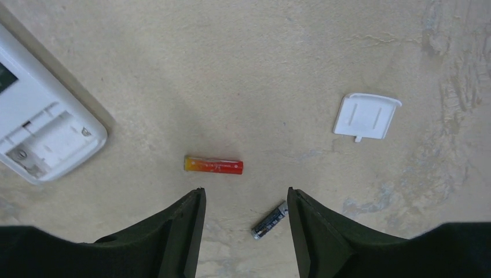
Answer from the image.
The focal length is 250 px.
With the gripper as reference, the reddish-orange battery sits to the left.
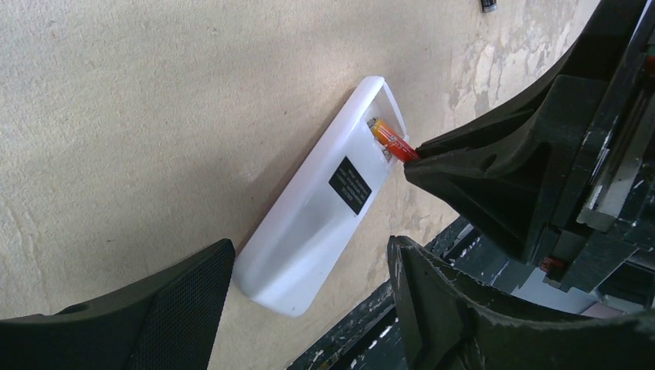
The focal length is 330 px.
With the gripper as reference, the reddish-orange battery sits to the right.
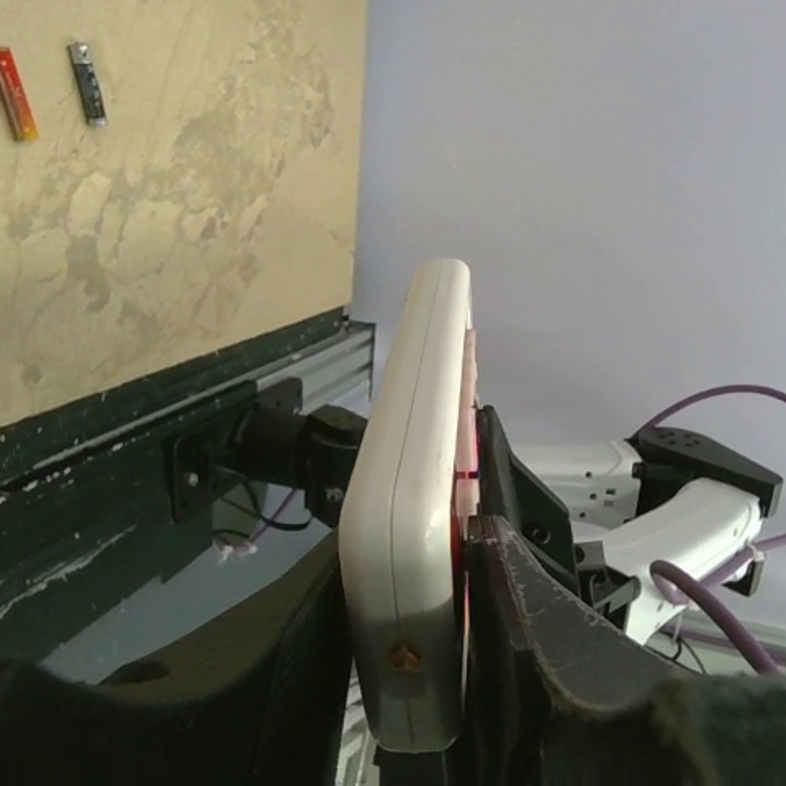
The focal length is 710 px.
With the gripper as reference, the reddish-orange battery at (0, 56) sits to the left.
